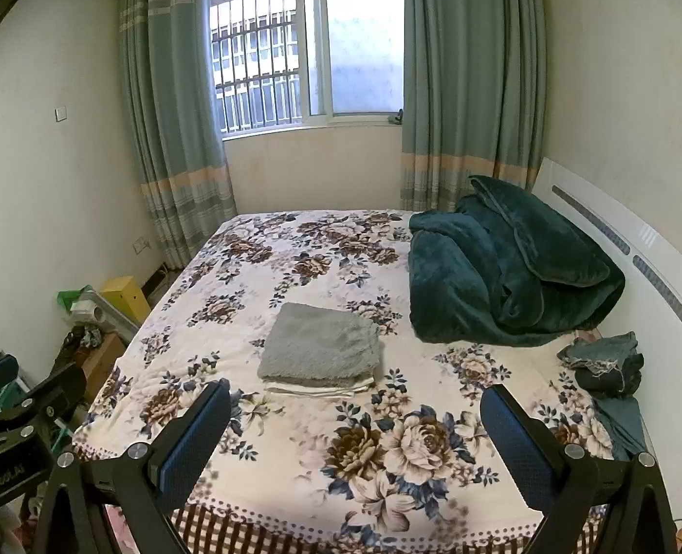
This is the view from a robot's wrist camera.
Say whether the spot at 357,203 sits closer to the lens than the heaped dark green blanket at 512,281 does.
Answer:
no
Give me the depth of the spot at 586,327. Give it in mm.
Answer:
785 millimetres
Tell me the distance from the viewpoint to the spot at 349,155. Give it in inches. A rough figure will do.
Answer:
61 inches
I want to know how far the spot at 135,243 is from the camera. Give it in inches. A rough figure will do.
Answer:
69 inches
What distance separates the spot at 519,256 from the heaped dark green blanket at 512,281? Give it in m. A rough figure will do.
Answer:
0.08 metres
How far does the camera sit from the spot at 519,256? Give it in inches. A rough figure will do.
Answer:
30 inches
